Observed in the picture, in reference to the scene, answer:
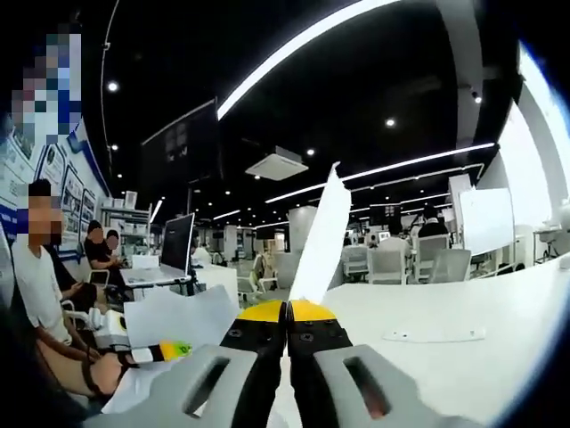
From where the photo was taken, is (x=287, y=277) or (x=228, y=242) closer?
(x=287, y=277)

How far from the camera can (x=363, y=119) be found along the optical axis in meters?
2.56

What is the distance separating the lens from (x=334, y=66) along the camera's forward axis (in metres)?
1.67

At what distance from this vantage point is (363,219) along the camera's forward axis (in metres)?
5.15

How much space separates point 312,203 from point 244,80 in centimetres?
468.5

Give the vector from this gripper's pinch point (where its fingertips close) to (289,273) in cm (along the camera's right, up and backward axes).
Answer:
(5.2, -74.4, -243.9)

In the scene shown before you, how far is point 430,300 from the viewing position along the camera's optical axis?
0.51m

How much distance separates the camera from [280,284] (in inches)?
99.78

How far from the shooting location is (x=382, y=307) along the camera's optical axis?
0.59 m

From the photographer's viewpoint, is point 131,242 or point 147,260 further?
point 131,242

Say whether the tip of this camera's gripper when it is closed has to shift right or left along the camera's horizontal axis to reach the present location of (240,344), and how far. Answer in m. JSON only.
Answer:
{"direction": "left", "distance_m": 0.029}

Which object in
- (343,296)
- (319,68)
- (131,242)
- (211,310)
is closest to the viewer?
(211,310)

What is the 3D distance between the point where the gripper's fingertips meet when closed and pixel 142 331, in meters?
0.30

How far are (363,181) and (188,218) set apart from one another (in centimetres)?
508.7

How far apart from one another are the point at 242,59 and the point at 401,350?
2665 mm

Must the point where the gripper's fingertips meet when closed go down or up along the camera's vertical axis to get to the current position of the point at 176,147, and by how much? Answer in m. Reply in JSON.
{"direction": "up", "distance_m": 0.366}

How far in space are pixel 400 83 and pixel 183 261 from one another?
2.95m

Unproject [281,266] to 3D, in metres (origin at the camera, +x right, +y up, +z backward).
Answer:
(-0.053, -0.742, -2.748)

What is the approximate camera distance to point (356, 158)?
3765 mm

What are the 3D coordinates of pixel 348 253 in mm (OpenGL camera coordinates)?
(1253, -735, -3530)

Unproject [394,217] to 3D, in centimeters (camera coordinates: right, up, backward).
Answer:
(179.9, -0.9, -271.4)

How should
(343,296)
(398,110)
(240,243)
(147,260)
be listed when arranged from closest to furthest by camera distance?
(343,296), (147,260), (398,110), (240,243)

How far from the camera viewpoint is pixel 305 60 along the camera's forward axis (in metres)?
1.61

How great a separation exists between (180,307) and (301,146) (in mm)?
3548

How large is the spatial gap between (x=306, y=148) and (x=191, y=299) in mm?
3575

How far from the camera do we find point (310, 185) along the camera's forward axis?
494.8 centimetres

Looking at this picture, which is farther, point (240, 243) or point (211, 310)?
point (240, 243)
